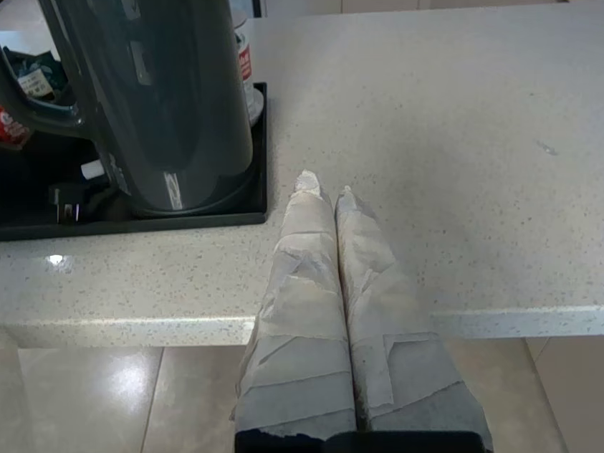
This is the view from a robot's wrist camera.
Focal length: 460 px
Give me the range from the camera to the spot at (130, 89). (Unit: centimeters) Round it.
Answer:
32
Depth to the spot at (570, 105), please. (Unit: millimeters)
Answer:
527
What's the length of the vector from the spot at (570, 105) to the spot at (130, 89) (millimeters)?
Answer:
474
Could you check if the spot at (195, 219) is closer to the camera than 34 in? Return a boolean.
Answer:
true
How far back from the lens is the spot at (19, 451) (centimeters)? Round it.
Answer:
110
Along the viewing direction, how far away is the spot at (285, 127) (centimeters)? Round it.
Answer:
51
